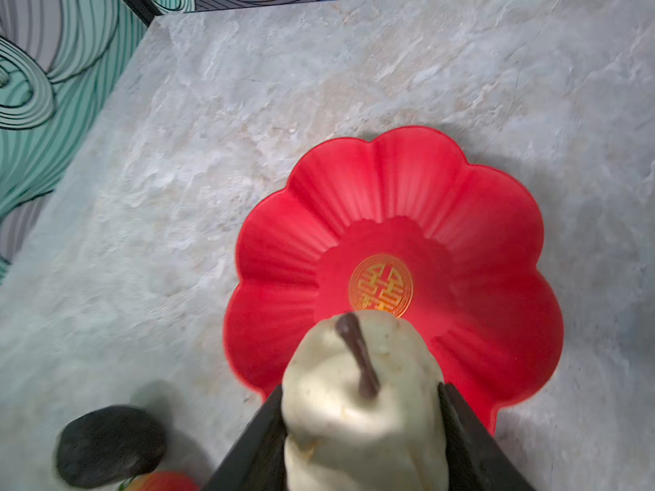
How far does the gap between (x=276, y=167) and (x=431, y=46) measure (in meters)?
0.23

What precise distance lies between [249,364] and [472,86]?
1.100 ft

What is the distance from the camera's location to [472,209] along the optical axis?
0.672 feet

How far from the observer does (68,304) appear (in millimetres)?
401

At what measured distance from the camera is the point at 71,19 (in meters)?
0.52

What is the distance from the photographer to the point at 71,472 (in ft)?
0.84

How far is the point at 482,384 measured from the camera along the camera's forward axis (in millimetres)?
171

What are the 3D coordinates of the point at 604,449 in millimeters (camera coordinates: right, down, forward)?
(186, 129, 163)

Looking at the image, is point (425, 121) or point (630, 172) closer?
point (630, 172)

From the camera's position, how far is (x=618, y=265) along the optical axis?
0.610 ft

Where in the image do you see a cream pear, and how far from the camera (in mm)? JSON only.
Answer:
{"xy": [342, 383], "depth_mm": 65}

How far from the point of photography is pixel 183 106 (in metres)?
0.45

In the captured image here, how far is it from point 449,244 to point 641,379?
0.16 m

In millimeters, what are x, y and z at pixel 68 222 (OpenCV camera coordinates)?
(-372, -32, 457)

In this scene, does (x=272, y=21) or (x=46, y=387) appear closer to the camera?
(x=46, y=387)

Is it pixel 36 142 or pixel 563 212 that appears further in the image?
pixel 36 142

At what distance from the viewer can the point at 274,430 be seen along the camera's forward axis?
0.08 metres

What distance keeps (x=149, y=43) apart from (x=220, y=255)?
0.45 metres
